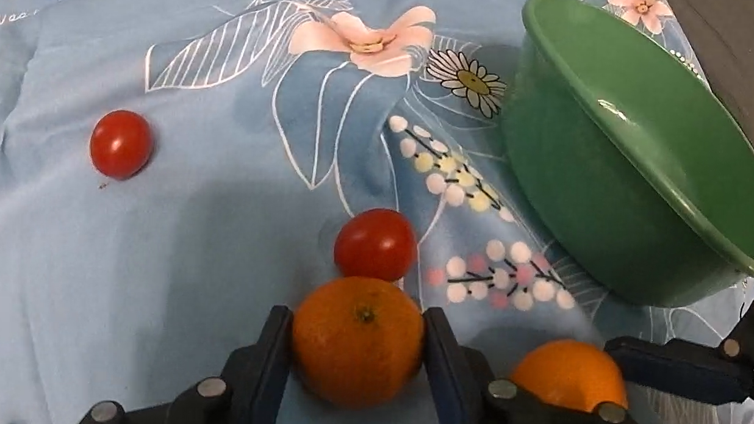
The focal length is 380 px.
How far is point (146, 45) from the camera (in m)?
0.186
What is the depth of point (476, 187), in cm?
13.5
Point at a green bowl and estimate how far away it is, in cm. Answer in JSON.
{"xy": [630, 161], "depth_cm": 10.0}
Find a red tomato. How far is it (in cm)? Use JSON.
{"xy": [376, 244], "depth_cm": 12.8}
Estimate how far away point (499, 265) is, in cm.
12.8
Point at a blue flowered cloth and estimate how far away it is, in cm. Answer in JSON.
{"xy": [315, 57], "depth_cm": 16.5}
